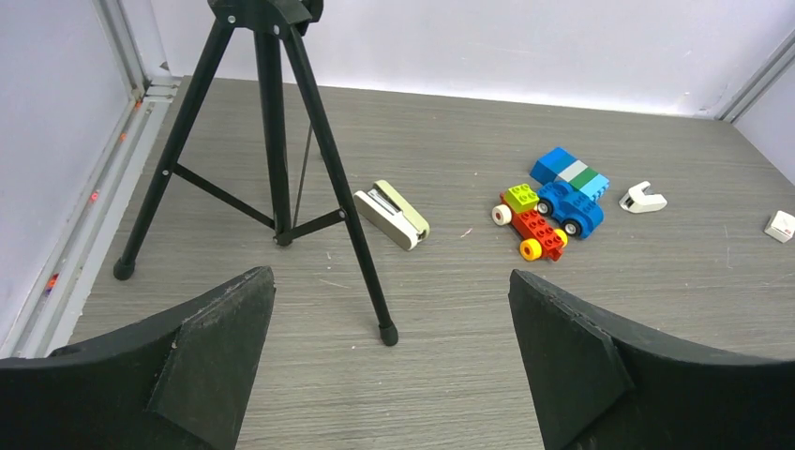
- the stapler near <384, 208>, width
Use cm.
- 4.8 centimeters
- Tell me how far it is between the small white box near <779, 229> and the stapler near <384, 208>. Use cm.
- 63.5 centimeters
- Tell which is farther away: the stapler near <384, 208> or the small white box near <779, 229>.
- the small white box
- What's the range from the camera to the black tripod near <277, 19> in cm?
- 26.2 centimeters
